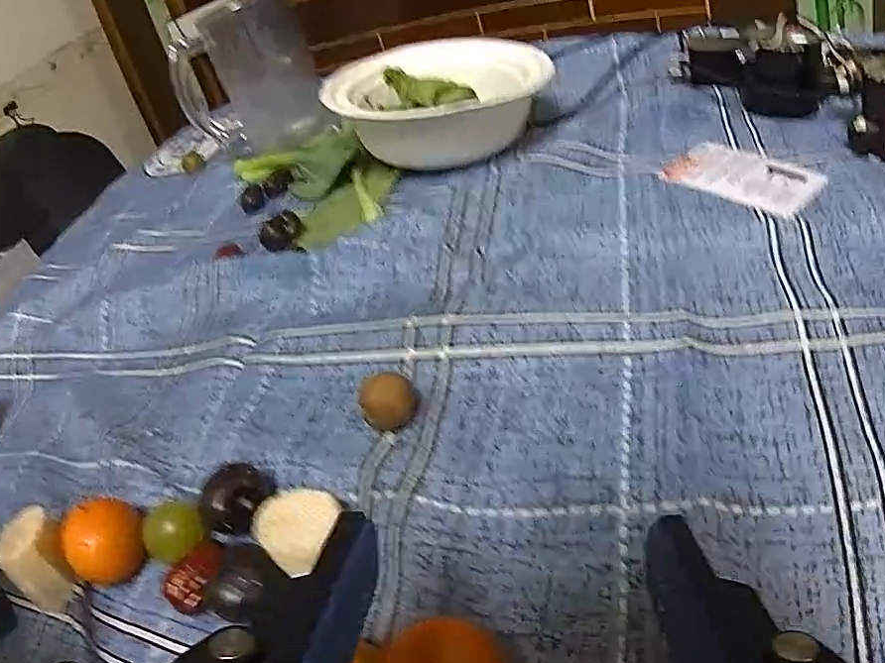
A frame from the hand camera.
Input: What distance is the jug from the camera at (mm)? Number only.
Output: 405
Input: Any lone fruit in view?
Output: Yes
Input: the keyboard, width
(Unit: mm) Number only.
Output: No keyboard in view
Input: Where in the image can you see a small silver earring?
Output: No small silver earring visible
